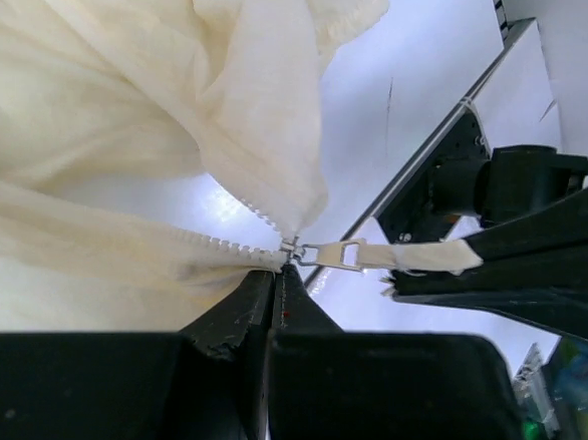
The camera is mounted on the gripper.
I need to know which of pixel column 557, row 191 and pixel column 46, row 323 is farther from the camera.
pixel column 557, row 191
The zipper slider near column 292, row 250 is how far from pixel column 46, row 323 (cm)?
18.5
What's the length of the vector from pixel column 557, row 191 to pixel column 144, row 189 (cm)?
34.2
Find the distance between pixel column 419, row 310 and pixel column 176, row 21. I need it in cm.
41.0
